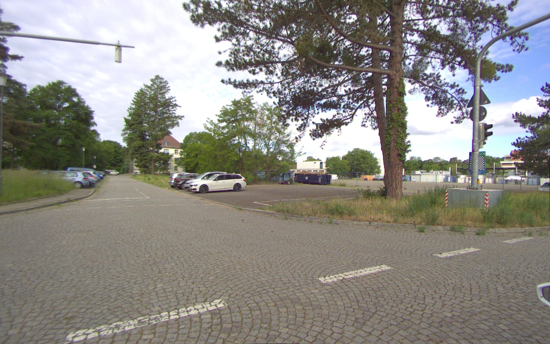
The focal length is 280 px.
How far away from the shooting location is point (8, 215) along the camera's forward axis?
9413mm

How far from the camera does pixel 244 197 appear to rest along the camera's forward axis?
16924 mm

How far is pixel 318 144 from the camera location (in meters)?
19.8

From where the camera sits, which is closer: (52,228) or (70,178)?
(52,228)

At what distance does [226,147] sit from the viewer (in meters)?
32.8

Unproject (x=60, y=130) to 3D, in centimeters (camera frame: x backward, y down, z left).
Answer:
(-7816, -1153, 6013)

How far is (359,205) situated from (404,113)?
4.92 m

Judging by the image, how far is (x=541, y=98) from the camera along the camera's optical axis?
40.9 metres

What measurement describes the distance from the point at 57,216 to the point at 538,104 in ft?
176

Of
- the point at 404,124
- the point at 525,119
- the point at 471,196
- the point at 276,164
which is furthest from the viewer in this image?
the point at 525,119

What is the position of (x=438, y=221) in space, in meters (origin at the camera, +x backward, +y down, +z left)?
(-8.73, 1.41, -5.00)

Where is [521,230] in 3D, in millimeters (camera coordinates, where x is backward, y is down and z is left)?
(-8470, 1622, -7350)

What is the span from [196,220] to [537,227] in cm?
1024

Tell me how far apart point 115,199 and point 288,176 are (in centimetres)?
2502

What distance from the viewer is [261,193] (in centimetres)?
1924

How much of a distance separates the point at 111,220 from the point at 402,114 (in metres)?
12.3

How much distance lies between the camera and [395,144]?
1294 centimetres

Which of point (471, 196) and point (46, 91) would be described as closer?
point (471, 196)

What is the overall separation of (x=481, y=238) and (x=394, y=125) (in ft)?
22.4

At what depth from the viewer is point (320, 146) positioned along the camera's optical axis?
19839 millimetres

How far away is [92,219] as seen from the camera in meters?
8.55

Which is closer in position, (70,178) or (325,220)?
(325,220)

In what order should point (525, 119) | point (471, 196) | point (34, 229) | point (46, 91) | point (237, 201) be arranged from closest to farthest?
point (34, 229)
point (471, 196)
point (237, 201)
point (525, 119)
point (46, 91)
